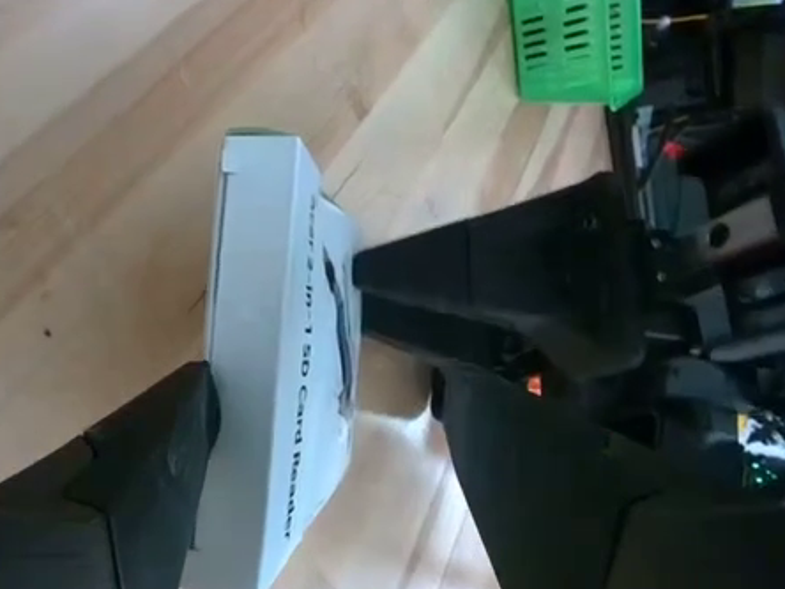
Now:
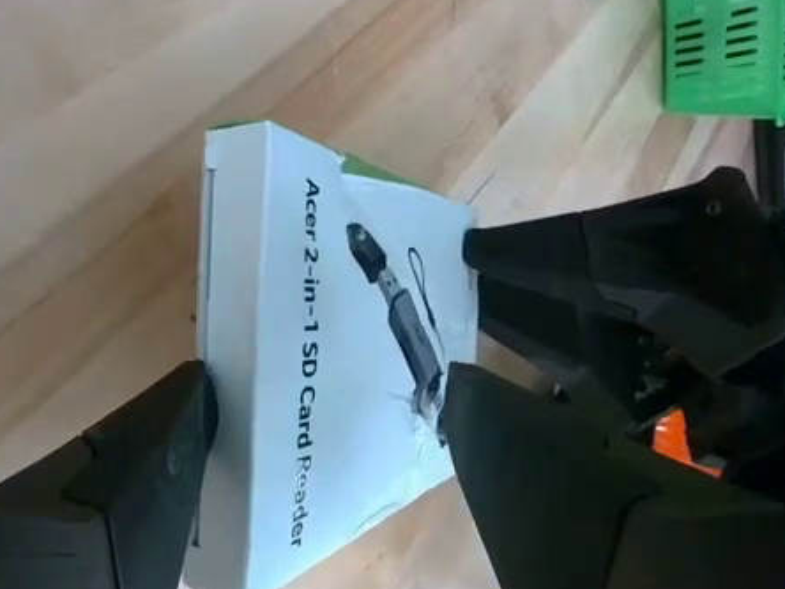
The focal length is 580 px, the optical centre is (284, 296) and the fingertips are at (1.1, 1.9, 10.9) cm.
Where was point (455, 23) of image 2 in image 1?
[306, 26]
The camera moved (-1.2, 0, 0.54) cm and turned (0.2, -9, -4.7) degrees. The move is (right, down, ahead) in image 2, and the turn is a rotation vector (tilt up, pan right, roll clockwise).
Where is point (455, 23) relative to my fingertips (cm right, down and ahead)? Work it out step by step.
Match in image 1: (306, 26)
Lens distortion: small
With the camera's turn undone = (306, 26) rotated by (-0.2, 9, 4.7) degrees = (421, 29)
Disparity in x = 421 − 455 = -34 px
Pixels from centre = 421 − 284 = 137 px
Depth = (focal length × move right − pixels from centre × move ahead) ÷ disparity = (580 × (-1.2) − 137 × 0.54) ÷ (-34) = (-696 − 73.98) ÷ (-34) = -769.98 ÷ (-34) = 22.6 cm
Right of the camera = (x − centre x) × depth ÷ focal length = (455 − 284) × 22.6 ÷ 580 = 6.7 cm
Down from the camera = (y − centre y) × depth ÷ focal length = (23 − 296) × 22.6 ÷ 580 = -10.6 cm
Offset = (right, down, depth) − fingertips = (6.7, -10.6, 22.6) − (1.1, 1.9, 10.9) = (5.6, -12.5, 11.7) cm
Between the fingers? no
